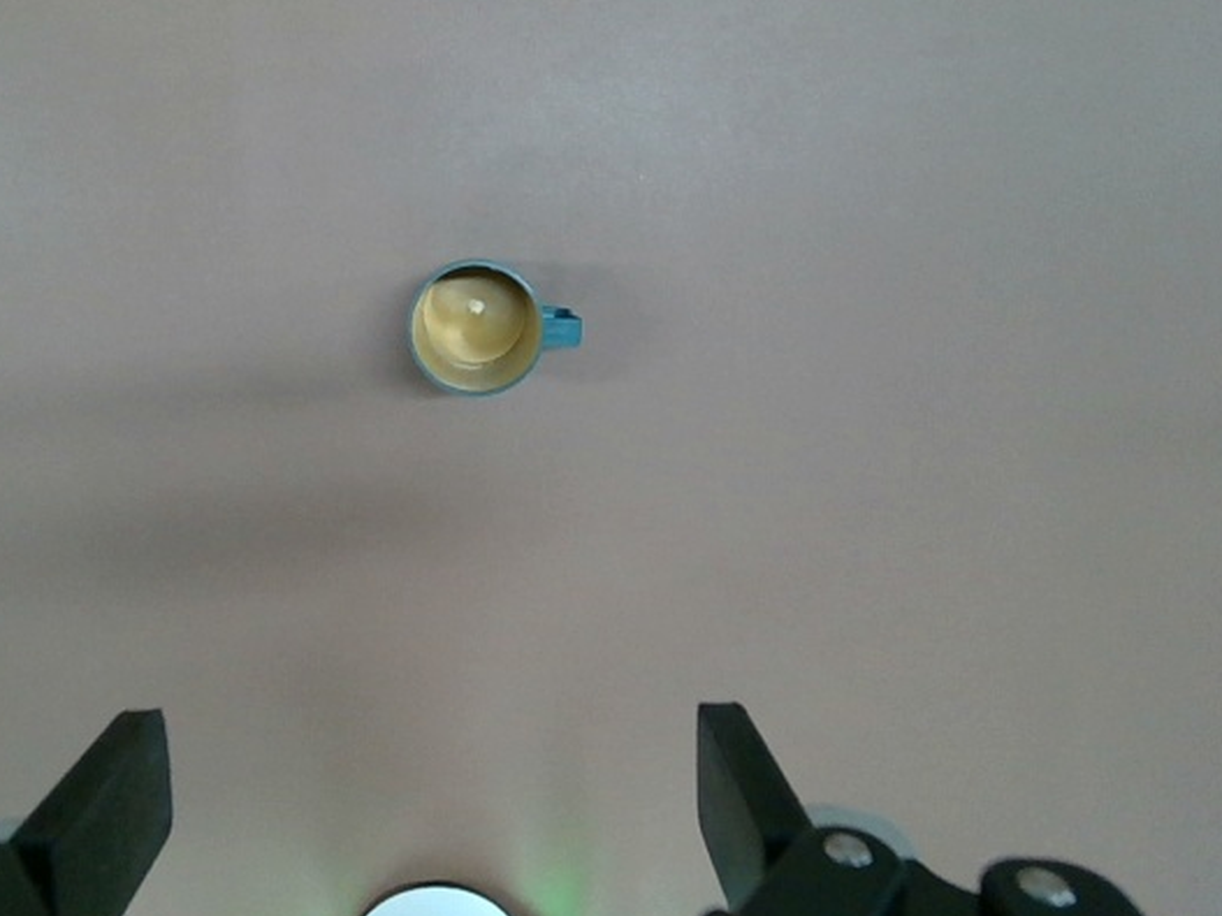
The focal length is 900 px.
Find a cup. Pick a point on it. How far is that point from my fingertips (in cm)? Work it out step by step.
Where the fingertips would meet: pixel (433, 722), depth ≈ 16.4 cm
Cup: pixel (478, 323), depth ≈ 62.4 cm
Ahead = object depth - fingertip depth = 62.4 - 16.4 = 46.0 cm
Right of the fingertips ≈ 0.1 cm
Down from the fingertips ≈ -11.0 cm
Straight-line distance = sqrt(ahead^2 + right^2 + down^2) = sqrt(46.0^2 + 0.1^2 + (-11.0)^2) = 47.3 cm
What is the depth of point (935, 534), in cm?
66.4
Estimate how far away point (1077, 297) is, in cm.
63.0
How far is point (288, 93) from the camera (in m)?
0.597
